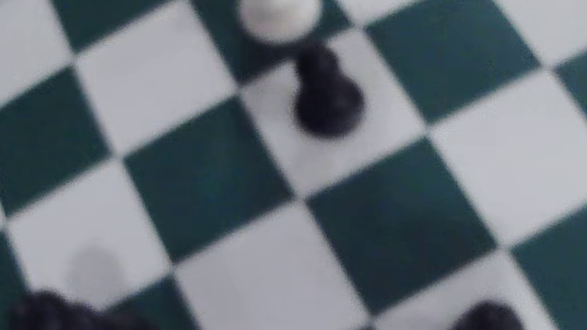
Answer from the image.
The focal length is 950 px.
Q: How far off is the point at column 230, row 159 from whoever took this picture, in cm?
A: 25.4 cm.
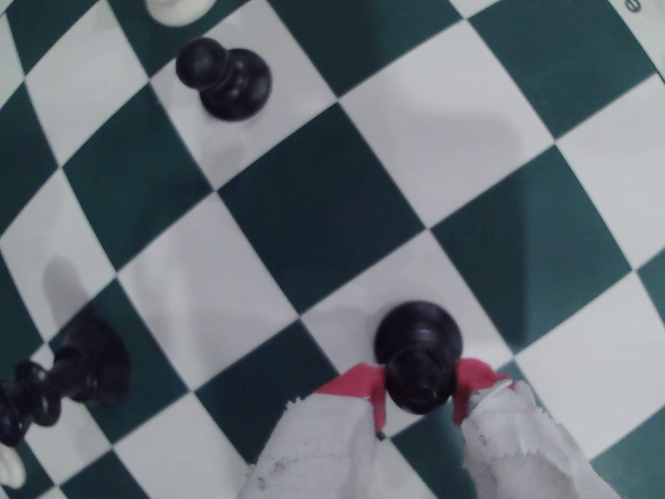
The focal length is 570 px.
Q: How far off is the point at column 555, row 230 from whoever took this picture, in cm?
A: 12.9 cm.
